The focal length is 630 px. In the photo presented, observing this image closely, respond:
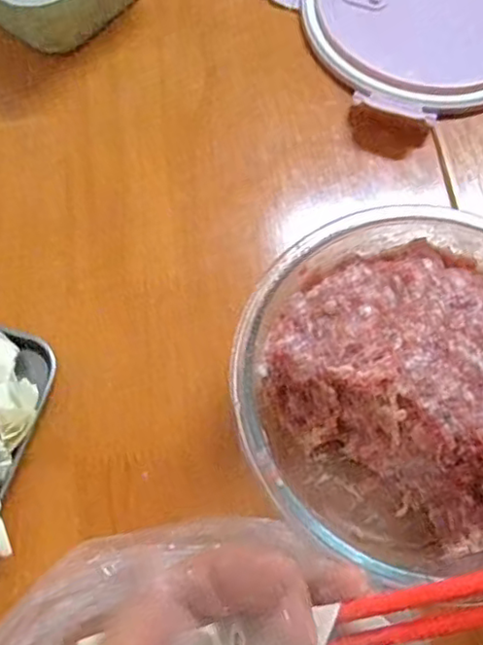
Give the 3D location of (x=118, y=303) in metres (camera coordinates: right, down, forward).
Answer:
(-0.066, -0.011, 0.344)

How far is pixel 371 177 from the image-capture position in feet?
1.239

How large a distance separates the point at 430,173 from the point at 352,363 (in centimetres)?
16.9

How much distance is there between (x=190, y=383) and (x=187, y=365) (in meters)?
0.011

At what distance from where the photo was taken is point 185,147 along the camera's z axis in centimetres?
38.5

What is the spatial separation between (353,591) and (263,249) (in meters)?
0.205

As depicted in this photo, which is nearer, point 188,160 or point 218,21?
point 188,160

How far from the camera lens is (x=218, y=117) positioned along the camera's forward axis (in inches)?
15.54

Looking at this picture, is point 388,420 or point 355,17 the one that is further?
point 355,17

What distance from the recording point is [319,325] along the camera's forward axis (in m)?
0.282

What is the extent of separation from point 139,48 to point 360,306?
24.9 centimetres

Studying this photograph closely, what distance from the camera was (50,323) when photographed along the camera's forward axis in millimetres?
339

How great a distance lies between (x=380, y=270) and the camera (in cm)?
29.5

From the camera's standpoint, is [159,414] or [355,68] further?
[355,68]

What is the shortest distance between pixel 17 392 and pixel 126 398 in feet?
0.169

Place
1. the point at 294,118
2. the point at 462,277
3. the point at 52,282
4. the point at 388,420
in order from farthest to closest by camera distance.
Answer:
the point at 294,118, the point at 52,282, the point at 462,277, the point at 388,420

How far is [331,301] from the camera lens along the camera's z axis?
28.7cm

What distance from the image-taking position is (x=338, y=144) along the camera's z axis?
38.7 centimetres

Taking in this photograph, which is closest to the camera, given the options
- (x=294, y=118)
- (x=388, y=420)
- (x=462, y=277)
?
(x=388, y=420)

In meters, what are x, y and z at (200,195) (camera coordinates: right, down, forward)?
(-0.024, -0.075, 0.371)

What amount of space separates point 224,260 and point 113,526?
0.149 m

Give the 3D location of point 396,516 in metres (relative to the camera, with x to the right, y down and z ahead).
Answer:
(0.073, 0.091, 0.294)

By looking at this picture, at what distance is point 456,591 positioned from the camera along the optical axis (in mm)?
185
